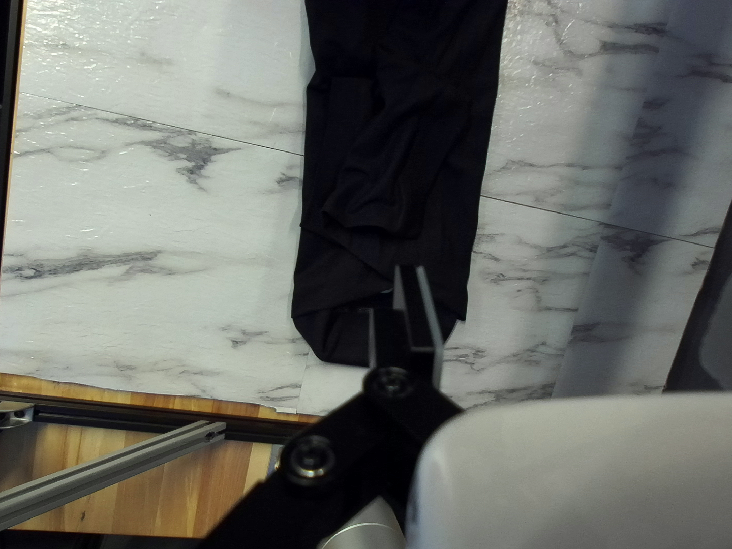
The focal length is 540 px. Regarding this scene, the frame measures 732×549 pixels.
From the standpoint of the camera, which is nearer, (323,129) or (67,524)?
(323,129)

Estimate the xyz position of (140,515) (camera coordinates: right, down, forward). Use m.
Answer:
(-0.252, 0.270, 0.587)

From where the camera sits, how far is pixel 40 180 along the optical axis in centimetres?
48.4

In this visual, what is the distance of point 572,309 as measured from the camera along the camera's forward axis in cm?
64.3

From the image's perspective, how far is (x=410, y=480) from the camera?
10.8cm

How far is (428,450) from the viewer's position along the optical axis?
0.253 ft

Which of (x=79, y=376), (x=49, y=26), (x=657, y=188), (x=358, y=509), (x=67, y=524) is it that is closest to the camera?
(x=358, y=509)

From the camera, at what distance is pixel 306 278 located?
0.55 m

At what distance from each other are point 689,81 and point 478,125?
25.2cm

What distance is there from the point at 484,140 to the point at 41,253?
45.4cm

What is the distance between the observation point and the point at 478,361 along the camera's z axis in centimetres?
63.1

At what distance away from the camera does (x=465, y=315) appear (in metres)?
0.61

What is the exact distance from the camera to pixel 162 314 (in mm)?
537

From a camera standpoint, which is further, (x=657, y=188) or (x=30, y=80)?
(x=657, y=188)

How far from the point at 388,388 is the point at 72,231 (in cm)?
49.1

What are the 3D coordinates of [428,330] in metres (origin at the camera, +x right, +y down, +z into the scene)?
(0.013, 0.012, 0.116)

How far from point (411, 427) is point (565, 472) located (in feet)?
0.10

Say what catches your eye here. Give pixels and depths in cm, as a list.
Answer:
- shirt (401,153): 51.3 cm
